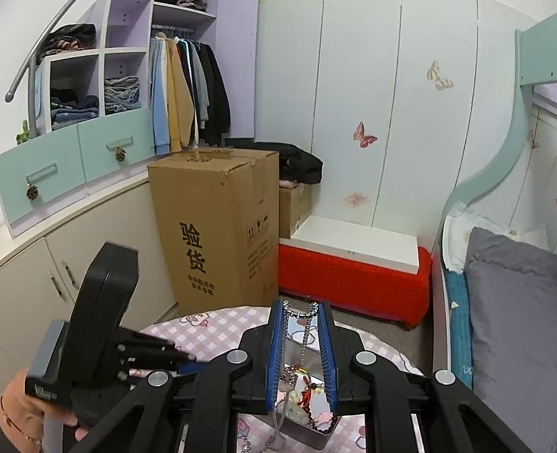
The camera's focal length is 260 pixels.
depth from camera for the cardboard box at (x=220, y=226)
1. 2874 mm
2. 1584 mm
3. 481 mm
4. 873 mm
4
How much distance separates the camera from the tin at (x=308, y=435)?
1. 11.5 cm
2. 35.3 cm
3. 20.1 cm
3
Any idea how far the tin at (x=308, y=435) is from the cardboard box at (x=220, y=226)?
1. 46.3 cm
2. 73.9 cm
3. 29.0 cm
2
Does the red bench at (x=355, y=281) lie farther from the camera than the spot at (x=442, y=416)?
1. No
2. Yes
2
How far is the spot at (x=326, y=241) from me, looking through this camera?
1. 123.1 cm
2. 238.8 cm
1
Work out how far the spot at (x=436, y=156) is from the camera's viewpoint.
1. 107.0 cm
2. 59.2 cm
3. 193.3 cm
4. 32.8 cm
1
